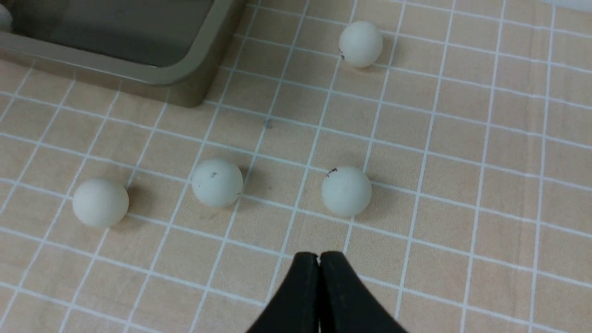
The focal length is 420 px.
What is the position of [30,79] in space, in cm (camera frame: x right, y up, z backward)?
(-26.2, 9.0, -40.2)

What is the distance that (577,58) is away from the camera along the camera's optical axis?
1.299 feet

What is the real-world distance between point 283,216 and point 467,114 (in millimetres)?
189

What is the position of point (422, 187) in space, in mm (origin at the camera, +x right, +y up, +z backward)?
(98, -11, -352)

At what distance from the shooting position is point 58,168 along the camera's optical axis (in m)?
0.367

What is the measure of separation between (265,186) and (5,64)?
290 millimetres

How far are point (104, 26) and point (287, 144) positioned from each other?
227 mm

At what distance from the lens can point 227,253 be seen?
1.098ft

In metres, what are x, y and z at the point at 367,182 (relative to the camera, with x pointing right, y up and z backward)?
(0.048, -0.006, -0.323)

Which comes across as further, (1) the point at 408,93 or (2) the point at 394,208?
(1) the point at 408,93

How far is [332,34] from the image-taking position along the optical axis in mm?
415

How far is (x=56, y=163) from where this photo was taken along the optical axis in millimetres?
369

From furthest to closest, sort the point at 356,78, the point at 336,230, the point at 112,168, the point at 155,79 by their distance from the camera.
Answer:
the point at 356,78
the point at 112,168
the point at 336,230
the point at 155,79

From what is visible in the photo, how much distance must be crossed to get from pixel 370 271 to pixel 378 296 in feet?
0.063

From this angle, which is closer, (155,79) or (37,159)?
(155,79)

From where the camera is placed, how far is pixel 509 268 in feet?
1.066

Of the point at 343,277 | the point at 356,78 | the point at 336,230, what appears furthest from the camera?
the point at 356,78

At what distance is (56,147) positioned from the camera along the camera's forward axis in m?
0.374

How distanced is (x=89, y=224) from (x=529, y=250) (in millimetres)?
340

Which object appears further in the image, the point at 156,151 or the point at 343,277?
the point at 156,151

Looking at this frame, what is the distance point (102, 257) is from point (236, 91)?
18.2 cm

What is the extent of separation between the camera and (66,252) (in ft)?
1.112

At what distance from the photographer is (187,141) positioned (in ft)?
1.226
